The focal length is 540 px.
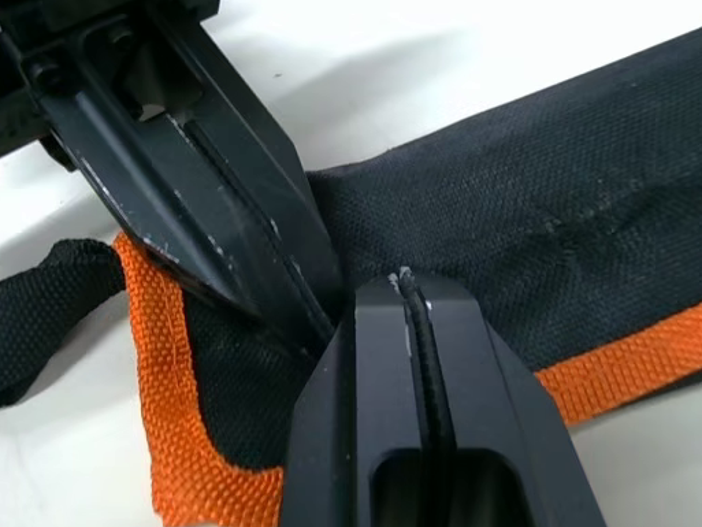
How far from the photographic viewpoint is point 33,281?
0.109 metres

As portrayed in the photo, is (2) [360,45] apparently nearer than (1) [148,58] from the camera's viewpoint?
No

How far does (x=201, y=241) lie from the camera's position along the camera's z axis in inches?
3.66

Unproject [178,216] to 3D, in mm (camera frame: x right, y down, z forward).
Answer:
(-30, -8, 94)

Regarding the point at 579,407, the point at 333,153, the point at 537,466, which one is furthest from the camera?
the point at 333,153

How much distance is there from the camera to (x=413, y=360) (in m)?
0.069

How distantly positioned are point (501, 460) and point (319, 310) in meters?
0.045

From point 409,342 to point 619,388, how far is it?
0.045 metres

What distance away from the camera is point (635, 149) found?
108 mm

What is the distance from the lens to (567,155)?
0.364 feet

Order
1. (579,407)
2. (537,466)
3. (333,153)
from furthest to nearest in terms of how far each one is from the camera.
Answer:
1. (333,153)
2. (579,407)
3. (537,466)

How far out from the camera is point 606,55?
0.133 m

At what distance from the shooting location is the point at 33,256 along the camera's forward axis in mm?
128

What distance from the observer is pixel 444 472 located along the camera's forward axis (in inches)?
2.39

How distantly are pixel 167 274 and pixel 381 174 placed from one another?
5.0 centimetres

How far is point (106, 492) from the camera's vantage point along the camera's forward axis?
9.8 cm

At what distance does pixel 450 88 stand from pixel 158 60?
2.75 inches

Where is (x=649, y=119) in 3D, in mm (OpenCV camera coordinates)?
(63, -30, 112)

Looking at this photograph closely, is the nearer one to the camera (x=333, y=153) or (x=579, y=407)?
(x=579, y=407)

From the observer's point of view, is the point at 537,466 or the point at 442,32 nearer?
the point at 537,466

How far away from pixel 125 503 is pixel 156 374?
2.3 cm

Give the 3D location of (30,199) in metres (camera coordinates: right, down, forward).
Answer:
(-0.083, -0.017, 0.138)

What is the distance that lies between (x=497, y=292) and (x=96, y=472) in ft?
0.271
